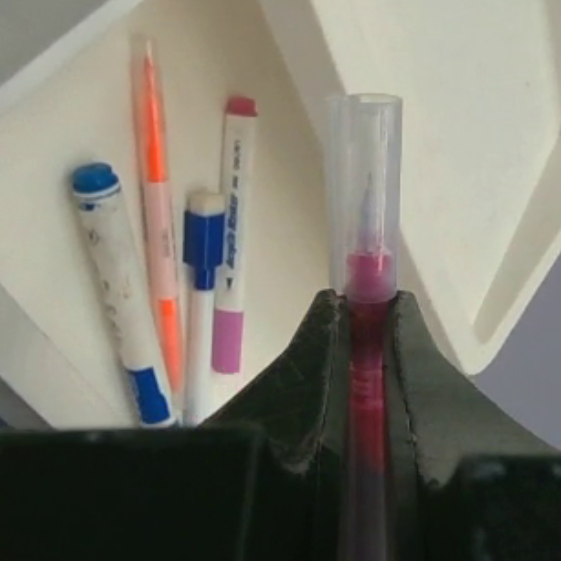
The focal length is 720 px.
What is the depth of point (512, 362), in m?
0.485
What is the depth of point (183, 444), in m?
0.033
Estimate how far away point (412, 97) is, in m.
0.277
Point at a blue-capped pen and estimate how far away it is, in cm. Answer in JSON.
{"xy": [112, 285], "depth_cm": 25.9}
